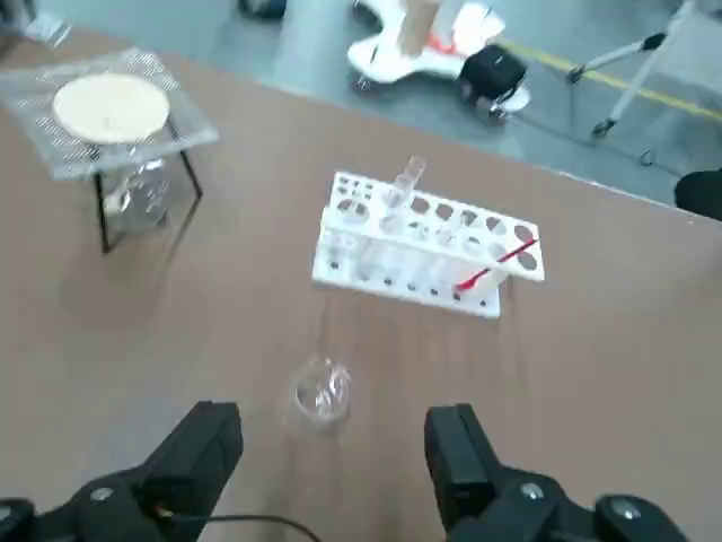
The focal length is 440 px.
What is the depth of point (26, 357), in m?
0.356
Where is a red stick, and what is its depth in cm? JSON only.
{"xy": [469, 282], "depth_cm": 47.1}
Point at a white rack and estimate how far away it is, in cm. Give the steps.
Location: (414, 260)
Edge pixels: (321, 224), (544, 277)
Apparent span = √((544 - 321)² + (277 - 224)²) = 229 px
Physical span ≈ 22.1 cm
Depth = focal length · physical span / apparent span = 440 · 22.1 / 229 = 42.5 cm
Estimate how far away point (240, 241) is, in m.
0.468
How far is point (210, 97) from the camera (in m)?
0.566
